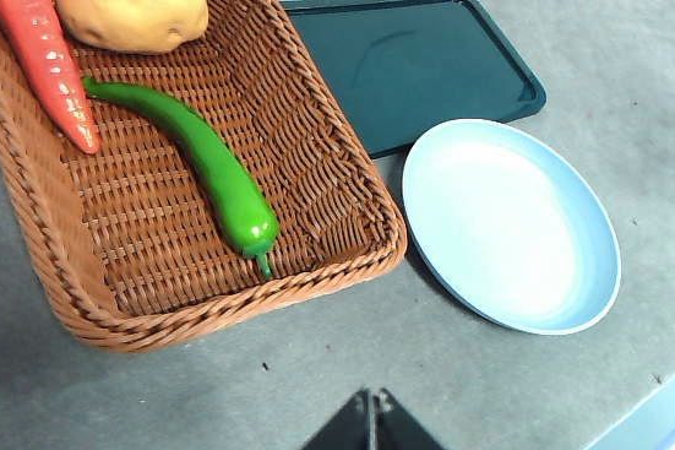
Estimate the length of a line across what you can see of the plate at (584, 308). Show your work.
Real span ≈ 19.8 cm
Edges: (419, 138), (600, 319)
Span in pixels = √((600 - 419)² + (319 - 138)²) = 256 px
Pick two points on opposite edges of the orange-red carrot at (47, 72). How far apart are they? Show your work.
Real span ≈ 2.8 cm
Edges: (29, 82), (73, 59)
Span in pixels = √((73 - 29)² + (82 - 59)²) = 50 px
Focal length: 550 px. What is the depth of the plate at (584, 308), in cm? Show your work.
Depth = focal length · real span / span in pixels = 550 · 19.8 / 256 = 42.5 cm
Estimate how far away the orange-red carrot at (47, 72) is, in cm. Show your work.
Depth = focal length · real span / span in pixels = 550 · 2.8 / 50 = 30.8 cm
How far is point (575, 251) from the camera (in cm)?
48.5
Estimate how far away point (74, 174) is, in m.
0.333
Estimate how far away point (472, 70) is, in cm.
54.1
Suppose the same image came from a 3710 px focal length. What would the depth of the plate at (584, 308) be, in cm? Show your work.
Depth = focal length · real span / span in pixels = 3710 · 19.8 / 256 = 286.9 cm
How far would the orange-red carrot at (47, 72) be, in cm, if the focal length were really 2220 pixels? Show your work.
Depth = focal length · real span / span in pixels = 2220 · 2.8 / 50 = 124.3 cm
